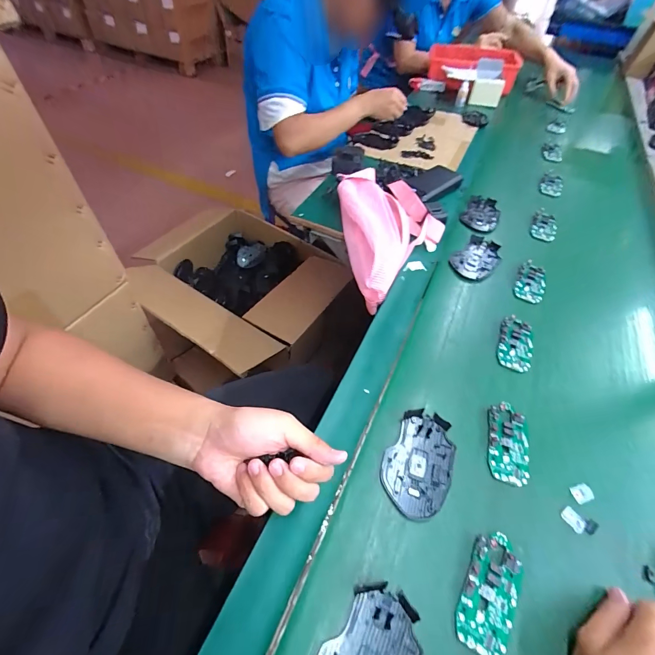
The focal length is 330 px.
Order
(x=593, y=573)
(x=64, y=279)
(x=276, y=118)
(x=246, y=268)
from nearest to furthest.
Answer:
(x=593, y=573) < (x=64, y=279) < (x=276, y=118) < (x=246, y=268)

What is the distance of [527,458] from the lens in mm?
390

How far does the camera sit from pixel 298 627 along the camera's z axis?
293 mm

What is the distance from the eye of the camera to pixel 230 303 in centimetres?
103.9

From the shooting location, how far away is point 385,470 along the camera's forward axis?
373mm

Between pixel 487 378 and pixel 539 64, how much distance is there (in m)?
1.388

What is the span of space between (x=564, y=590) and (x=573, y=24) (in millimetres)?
2556

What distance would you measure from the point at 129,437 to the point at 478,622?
1.173 ft

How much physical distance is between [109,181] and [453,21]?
73.49 inches

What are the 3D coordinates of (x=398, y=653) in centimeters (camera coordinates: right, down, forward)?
(6.0, 27.6, 28.3)

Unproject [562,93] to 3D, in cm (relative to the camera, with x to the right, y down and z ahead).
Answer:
(83.0, -82.6, 117.8)

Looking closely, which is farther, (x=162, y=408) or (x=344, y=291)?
(x=344, y=291)

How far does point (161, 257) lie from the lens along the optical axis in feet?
3.890

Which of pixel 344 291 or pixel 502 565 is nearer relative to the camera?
pixel 502 565

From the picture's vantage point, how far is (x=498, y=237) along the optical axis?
65.3 cm

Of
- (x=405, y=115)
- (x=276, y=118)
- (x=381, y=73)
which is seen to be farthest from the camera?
(x=381, y=73)

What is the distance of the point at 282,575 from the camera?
0.315 meters

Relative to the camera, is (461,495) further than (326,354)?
No

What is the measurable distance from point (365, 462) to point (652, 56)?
79.50 inches

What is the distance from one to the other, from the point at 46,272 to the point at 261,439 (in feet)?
1.634

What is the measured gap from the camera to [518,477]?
37.6 centimetres

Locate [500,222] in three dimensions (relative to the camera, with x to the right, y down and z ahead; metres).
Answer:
(0.358, -0.217, 0.690)

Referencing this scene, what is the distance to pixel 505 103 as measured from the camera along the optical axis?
4.050 feet
